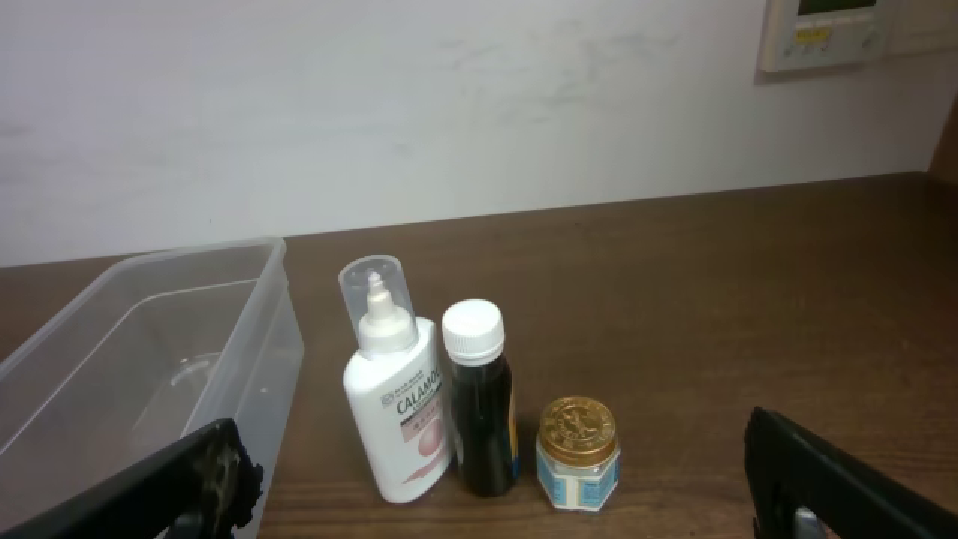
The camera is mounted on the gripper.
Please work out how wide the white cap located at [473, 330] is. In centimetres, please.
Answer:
approx. 2.8 centimetres
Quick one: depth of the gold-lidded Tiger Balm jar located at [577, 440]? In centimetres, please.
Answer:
approx. 23.9 centimetres
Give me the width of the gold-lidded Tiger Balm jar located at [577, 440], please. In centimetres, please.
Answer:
approx. 4.1 centimetres
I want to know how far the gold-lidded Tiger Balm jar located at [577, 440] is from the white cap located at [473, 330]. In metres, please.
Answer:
approx. 0.077 metres
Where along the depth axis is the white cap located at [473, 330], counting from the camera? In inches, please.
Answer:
approx. 9.0 inches
